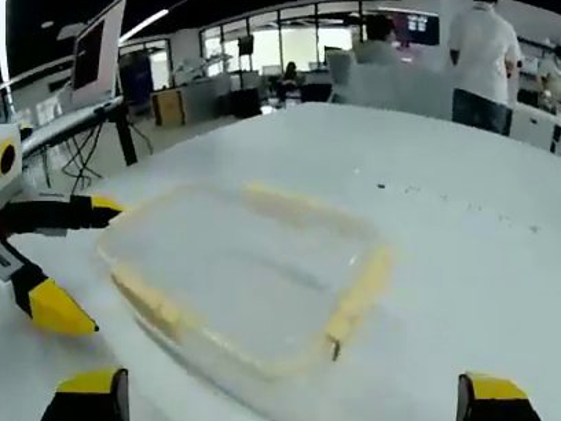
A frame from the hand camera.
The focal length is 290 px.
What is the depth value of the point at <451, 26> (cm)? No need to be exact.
178 cm
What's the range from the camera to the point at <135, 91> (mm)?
4926 mm
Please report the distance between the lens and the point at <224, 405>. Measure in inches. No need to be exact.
5 in
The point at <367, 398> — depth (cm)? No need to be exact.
13 cm
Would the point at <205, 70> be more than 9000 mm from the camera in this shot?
no
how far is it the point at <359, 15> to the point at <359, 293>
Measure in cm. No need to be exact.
576 cm
